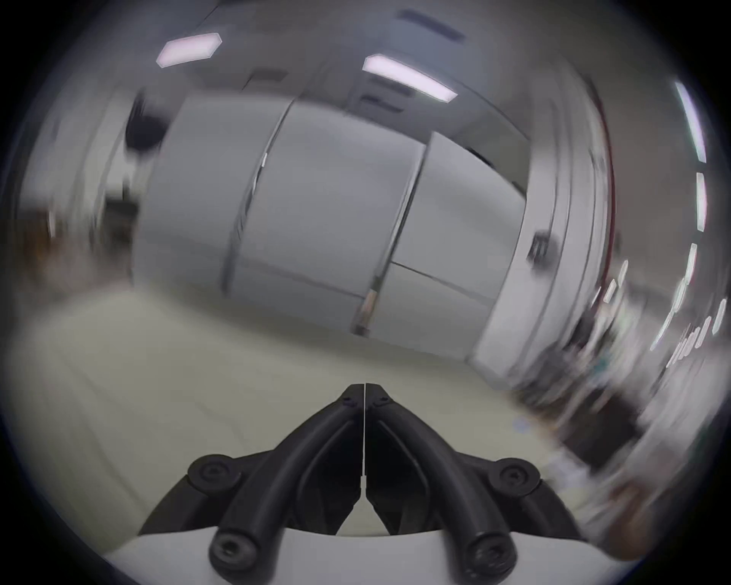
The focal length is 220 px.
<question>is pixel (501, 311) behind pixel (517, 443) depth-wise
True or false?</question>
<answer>true</answer>
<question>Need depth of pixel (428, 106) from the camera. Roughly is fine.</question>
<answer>4.4 m</answer>
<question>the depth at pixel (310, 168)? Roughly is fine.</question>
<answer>1.2 m</answer>
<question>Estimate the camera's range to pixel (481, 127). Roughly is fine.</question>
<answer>4.1 m</answer>
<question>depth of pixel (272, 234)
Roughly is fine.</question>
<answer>1.3 m</answer>
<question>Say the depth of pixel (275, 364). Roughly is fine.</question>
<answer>0.6 m</answer>
